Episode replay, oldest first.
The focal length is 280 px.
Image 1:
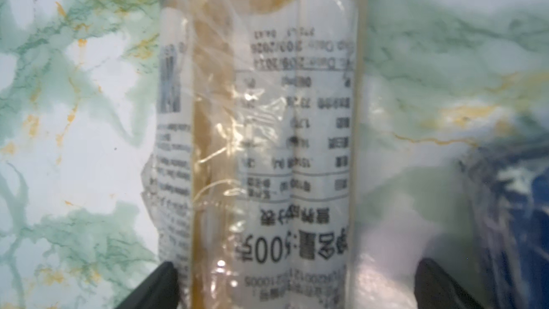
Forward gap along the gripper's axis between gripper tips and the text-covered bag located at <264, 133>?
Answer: 1.0 cm
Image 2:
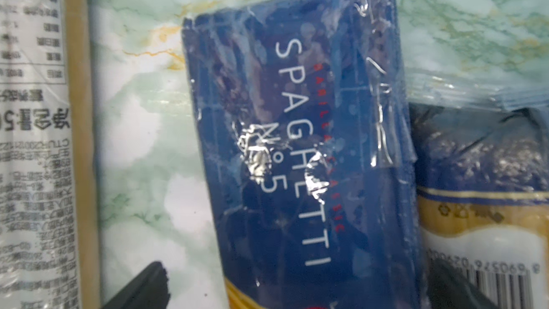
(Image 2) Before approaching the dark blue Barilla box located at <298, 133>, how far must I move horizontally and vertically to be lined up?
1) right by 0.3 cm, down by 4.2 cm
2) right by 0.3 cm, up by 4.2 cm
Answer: 2
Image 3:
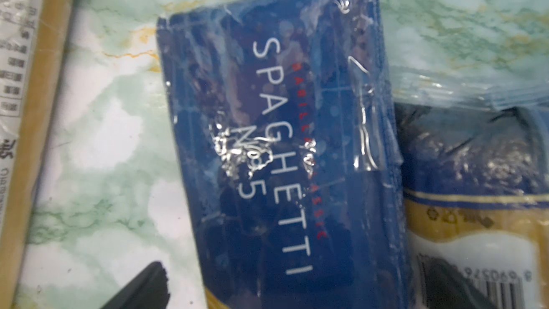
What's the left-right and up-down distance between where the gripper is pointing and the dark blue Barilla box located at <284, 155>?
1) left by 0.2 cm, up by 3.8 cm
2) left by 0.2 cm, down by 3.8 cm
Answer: 1
